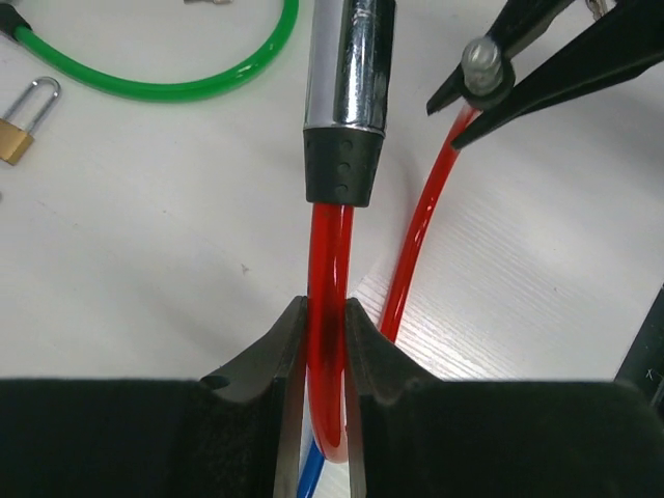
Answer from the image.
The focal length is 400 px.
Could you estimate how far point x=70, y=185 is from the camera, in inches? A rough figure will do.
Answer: 12
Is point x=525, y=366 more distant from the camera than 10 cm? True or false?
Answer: true
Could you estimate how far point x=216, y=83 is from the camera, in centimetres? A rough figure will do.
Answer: 31
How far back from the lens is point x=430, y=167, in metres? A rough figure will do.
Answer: 0.31
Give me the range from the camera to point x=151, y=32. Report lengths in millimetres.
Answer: 324
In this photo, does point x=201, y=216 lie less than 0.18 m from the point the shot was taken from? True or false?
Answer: false
